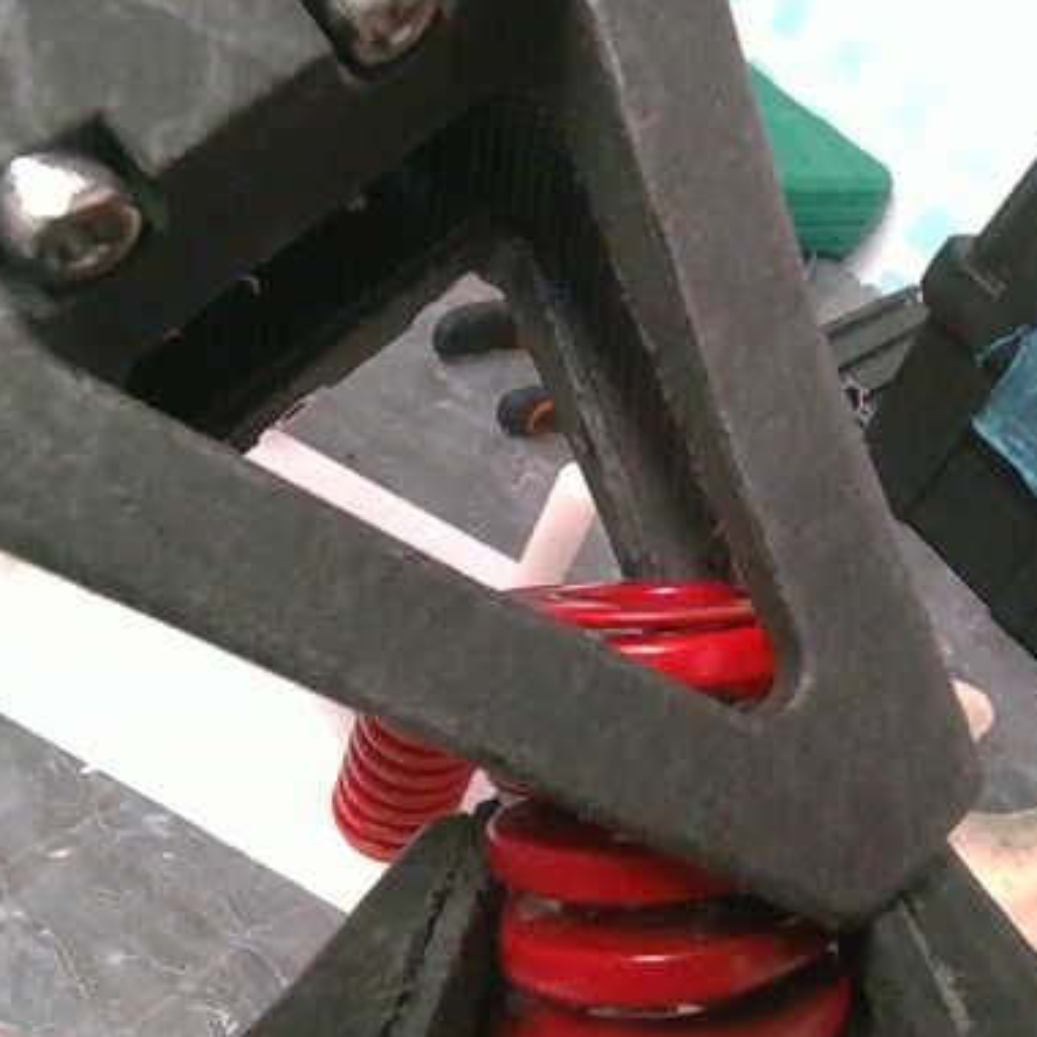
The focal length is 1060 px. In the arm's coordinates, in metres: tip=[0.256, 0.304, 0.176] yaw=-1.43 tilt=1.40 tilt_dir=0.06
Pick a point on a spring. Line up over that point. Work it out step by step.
Spring: at (676, 1008)
Spot straight below the gripper: (645, 858)
Offset right in the image ~ -0.004 m
Offset up in the image ~ -0.022 m
Image right, in the arm's axes = (cos(yaw), sin(yaw)) = (cos(-1.43), sin(-1.43)) = (0.140, -0.990)
Image up, in the arm's axes = (-sin(yaw), cos(yaw)) = (0.990, 0.140)
Move = offset right * image right + offset up * image up = -0.004 * (0.140, -0.990) + (-0.022) * (0.990, 0.140) = (-0.022, 0.001) m
Target = tip + move = (0.256, 0.304) + (-0.022, 0.001) = (0.234, 0.305) m
Distance to move = sqrt((-0.022)**2 + 0.001**2) = 0.022 m
Lined up already (within 0.02 m)? 0.022 >= 0.02, so no
